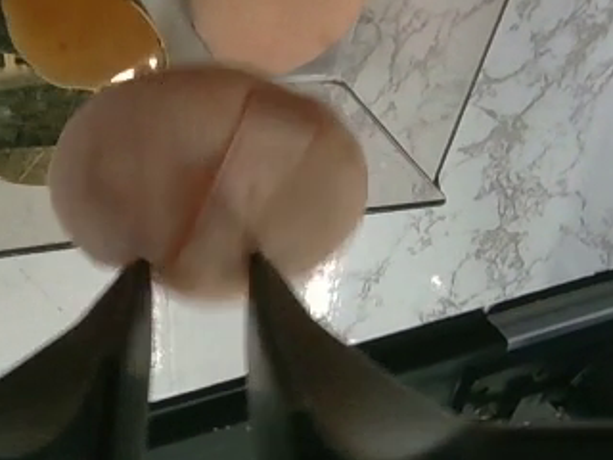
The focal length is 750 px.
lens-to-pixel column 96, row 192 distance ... 5.6 inches
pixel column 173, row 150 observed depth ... 5.5 inches
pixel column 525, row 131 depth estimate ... 13.1 inches
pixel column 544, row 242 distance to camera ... 15.7 inches
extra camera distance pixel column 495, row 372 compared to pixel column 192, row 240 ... 12.1 inches
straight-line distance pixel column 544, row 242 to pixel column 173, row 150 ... 11.7 inches
